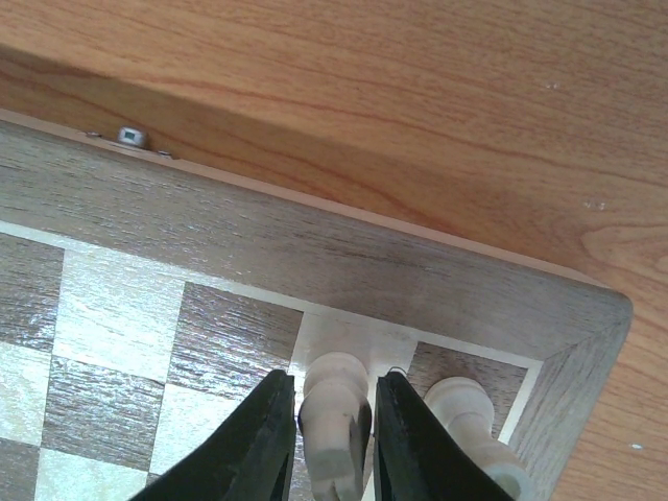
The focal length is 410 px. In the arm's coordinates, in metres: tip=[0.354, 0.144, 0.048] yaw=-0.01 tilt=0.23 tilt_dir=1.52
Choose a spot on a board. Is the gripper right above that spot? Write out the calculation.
Board: at (261, 245)
Where the gripper would land: (339, 394)
Error right in the picture ≈ -0.018 m
Error up in the picture ≈ 0.034 m
Picture right, in the arm's axes = (cos(yaw), sin(yaw)) = (cos(-0.01), sin(-0.01)) = (1.000, -0.010)
Picture up, in the arm's axes = (-sin(yaw), cos(yaw)) = (0.010, 1.000)
Move = error right × picture right + error up × picture up = -0.018 × (1.000, -0.010) + 0.034 × (0.010, 1.000) = (-0.018, 0.034) m
Target = tip + move = (0.354, 0.144) + (-0.018, 0.034) = (0.336, 0.178) m
Distance to move = √((-0.018)² + 0.034²) = 0.038 m
Lined up (within 0.02 m)? 0.038 ≥ 0.02, so no
